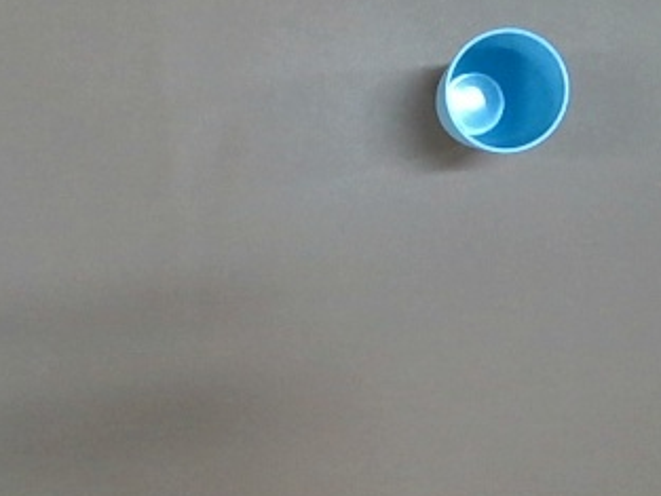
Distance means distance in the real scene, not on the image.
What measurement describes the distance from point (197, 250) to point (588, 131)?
31.2cm

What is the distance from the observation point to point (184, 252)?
2.064 feet

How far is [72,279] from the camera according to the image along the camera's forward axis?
62.8 cm

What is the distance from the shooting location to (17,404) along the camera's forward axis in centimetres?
63.5

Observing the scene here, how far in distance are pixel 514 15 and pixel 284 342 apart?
0.304 meters

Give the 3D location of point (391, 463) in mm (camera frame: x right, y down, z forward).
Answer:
(48, 171, 648)

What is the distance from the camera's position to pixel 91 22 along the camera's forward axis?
61.2cm

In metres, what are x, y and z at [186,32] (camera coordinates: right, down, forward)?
(-0.109, -0.162, 0.615)

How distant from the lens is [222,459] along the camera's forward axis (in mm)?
644

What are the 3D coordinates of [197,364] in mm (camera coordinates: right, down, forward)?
(-105, 91, 637)

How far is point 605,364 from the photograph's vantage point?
2.118ft

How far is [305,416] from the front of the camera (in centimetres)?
64.3

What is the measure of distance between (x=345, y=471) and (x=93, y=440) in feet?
0.659

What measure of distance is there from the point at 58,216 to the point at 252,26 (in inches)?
8.19

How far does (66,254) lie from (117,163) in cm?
8.1

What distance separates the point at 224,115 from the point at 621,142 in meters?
0.303

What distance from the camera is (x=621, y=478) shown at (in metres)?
0.654

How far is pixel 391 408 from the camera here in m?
0.644
